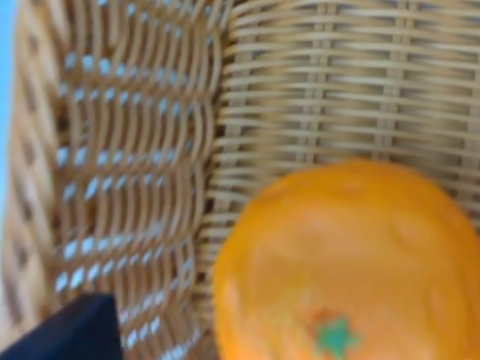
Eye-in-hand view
Measured at the fingertips, my distance to the orange at (357, 286) is 1.7 cm.
